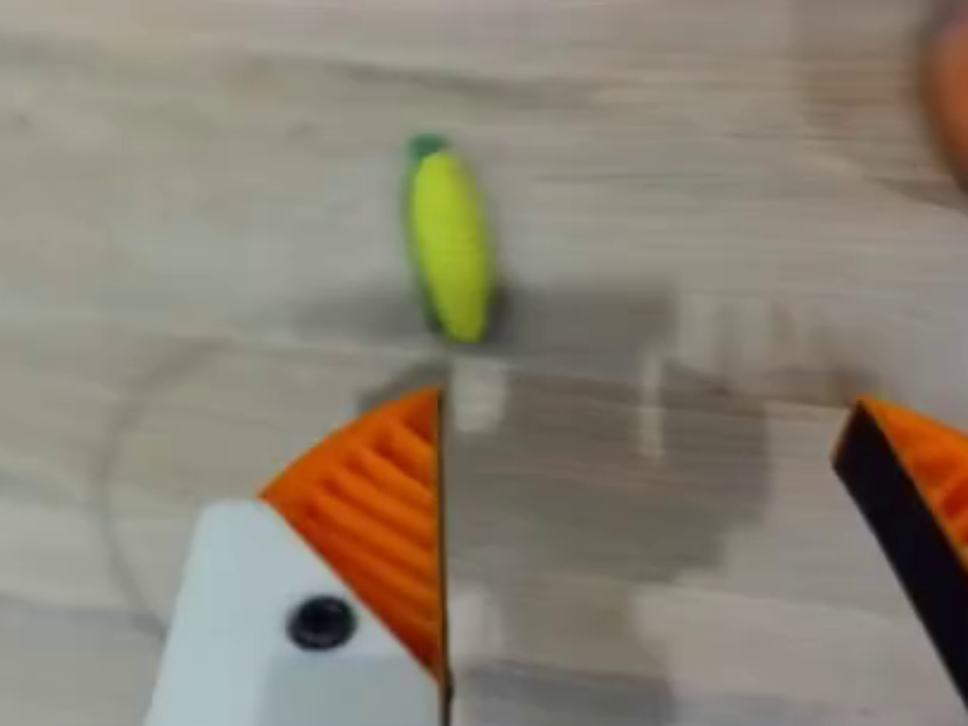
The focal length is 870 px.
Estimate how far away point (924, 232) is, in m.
0.42
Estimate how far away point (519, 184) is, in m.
0.43
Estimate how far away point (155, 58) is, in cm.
44.6
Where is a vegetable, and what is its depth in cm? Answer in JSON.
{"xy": [443, 236], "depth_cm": 38.7}
